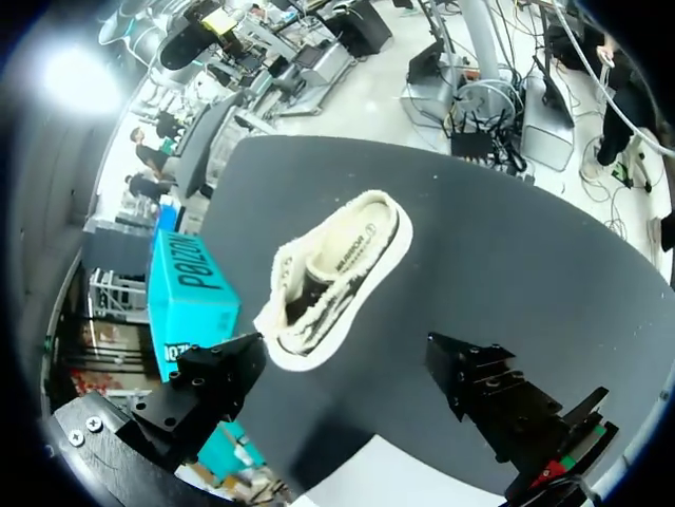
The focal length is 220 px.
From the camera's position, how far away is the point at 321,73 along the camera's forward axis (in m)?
1.337

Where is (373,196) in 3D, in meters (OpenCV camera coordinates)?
(0.032, -0.068, 0.231)

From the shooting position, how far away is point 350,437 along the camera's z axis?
0.245m

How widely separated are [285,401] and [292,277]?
24.4 cm

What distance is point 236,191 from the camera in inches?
20.71

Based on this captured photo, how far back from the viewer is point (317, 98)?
1.497m

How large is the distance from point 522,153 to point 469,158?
0.854 ft

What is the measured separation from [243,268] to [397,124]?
1.190 metres

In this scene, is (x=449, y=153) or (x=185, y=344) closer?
(x=185, y=344)

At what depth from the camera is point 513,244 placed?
0.183 m

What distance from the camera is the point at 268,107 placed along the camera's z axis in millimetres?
2108

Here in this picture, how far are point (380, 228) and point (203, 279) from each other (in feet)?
1.325

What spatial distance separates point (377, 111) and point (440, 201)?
4.415 feet

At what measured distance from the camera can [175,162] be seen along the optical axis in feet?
6.652

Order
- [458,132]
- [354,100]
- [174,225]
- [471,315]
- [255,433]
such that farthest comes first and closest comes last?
[354,100] > [174,225] > [458,132] > [255,433] > [471,315]

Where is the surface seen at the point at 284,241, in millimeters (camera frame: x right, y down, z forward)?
(-103, -33, 373)

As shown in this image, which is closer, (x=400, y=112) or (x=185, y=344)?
(x=185, y=344)

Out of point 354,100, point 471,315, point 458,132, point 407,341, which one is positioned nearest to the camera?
point 471,315

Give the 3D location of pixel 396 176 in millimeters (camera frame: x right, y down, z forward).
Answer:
(68, -109, 272)

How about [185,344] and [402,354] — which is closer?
[402,354]

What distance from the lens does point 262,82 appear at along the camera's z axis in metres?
2.145

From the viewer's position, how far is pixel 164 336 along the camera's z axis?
0.480m

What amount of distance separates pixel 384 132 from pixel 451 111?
0.500 meters
